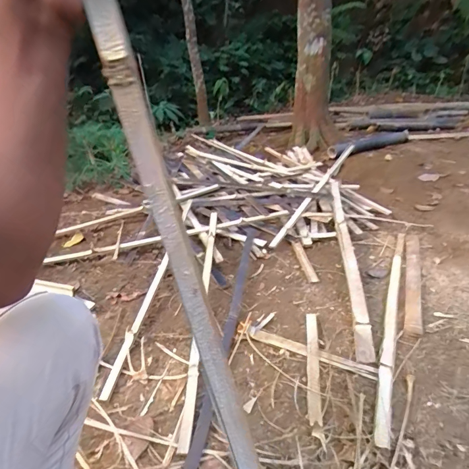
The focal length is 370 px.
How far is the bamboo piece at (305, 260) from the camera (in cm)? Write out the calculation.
Endpoints: (293, 240), (314, 283)
True size ≈ 15.9 cm
Apparent size = √((314 - 293)² + (283 - 240)²) = 48 px
Depth = focal length × true size / apparent size = 370 × 15.9 / 48 = 122.6 cm
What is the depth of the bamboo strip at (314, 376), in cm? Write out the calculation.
Endpoints: (309, 313), (315, 425)
True size ≈ 25.9 cm
Apparent size = √((315 - 309)² + (425 - 313)²) = 112 px
Depth = focal length × true size / apparent size = 370 × 25.9 / 112 = 85.6 cm
